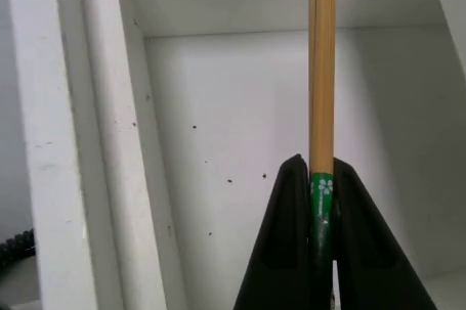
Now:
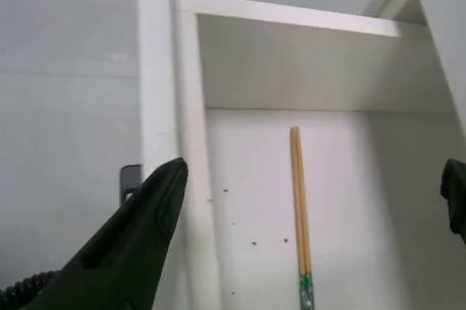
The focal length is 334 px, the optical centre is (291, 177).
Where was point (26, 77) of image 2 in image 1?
[1, 33]
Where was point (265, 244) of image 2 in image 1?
[242, 181]
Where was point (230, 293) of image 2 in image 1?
[207, 233]
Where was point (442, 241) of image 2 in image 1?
[445, 168]
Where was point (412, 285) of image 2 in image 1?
[409, 217]
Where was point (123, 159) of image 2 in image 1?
hidden
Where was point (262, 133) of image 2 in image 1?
[231, 60]
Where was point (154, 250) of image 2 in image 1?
on the gripper
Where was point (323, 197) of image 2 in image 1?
[304, 127]
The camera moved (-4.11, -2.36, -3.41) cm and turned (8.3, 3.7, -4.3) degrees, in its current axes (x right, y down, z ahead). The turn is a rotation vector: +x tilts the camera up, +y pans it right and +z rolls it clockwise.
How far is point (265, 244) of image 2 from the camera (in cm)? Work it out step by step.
In image 1: (242, 181)
Lens distortion: small
With the camera's turn undone = (242, 181) rotated by (-8.3, -3.7, 4.3) degrees = (217, 226)
Parallax in x = 217 - 265 = -48 px
Pixels from centre = 217 - 291 = -74 px
Depth = (focal length * move right - pixels from centre * move ahead) / parallax = (334 * (-4.11) - (-74) * (-3.41)) / (-48) = (-1372.74 - 252.34) / (-48) = -1625.08 / (-48) = 33.9 cm
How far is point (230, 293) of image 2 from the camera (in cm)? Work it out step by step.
In image 1: (207, 233)
Lens distortion: small
With the camera's turn undone = (207, 233) rotated by (-8.3, -3.7, 4.3) degrees = (174, 278)
Parallax in x = 174 - 230 = -56 px
Pixels from centre = 174 - 291 = -117 px
Depth = (focal length * move right - pixels from centre * move ahead) / parallax = (334 * (-4.11) - (-117) * (-3.41)) / (-56) = (-1372.74 - 398.97) / (-56) = -1771.71 / (-56) = 31.6 cm
